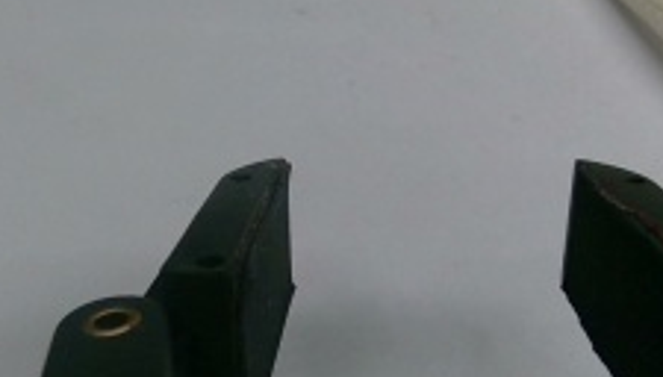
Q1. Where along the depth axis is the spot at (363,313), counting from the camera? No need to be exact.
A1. It's roughly 147 mm from the lens.

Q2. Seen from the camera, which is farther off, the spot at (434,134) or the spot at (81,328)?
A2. It would be the spot at (434,134).

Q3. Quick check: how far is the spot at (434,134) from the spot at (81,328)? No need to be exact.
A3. I get 133 mm.

